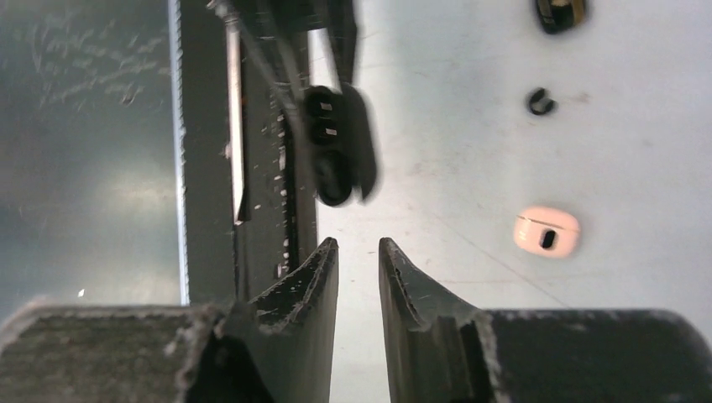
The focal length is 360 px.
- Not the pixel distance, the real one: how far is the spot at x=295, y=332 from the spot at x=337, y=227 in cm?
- 31.3 cm.
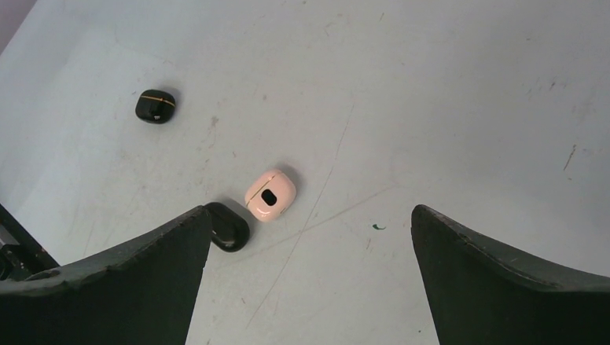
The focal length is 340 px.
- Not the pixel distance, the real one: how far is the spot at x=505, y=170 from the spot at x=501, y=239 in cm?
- 6.3 cm.
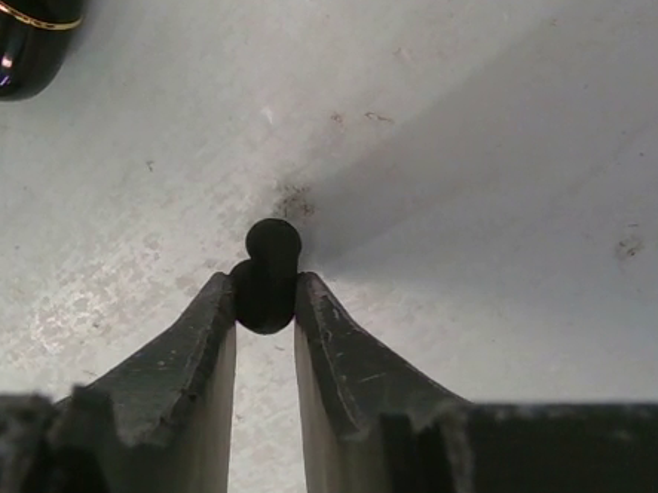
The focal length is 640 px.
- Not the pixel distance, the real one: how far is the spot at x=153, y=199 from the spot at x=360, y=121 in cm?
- 6.0 cm.
